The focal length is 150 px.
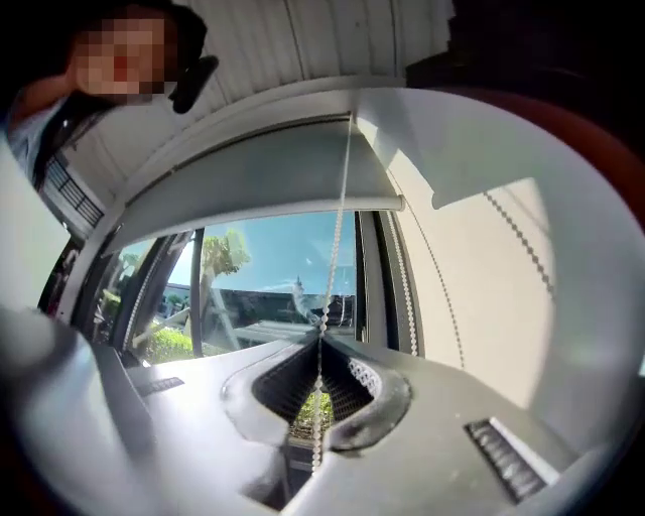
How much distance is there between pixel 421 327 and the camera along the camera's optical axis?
0.188 m

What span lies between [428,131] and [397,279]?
226 mm

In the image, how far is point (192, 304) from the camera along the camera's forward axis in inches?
24.08

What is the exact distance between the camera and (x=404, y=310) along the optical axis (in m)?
0.215

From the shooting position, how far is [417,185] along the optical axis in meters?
0.194

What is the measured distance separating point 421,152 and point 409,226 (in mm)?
119

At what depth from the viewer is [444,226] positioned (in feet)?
0.465

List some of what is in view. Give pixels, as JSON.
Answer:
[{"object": "white bead chain", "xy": [333, 266]}]

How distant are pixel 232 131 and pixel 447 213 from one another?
1.531m

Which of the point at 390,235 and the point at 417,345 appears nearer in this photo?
the point at 417,345

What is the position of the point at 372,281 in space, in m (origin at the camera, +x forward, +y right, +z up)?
(0.278, 0.095, -0.044)

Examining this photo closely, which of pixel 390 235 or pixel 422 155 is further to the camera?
pixel 390 235

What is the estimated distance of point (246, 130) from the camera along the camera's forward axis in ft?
3.018

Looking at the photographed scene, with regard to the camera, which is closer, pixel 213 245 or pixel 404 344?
pixel 404 344

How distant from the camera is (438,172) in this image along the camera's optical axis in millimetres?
139

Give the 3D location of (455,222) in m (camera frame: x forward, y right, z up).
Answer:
(0.124, 0.135, 0.037)

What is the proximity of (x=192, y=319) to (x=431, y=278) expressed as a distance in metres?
0.941

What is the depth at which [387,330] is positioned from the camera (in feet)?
0.741
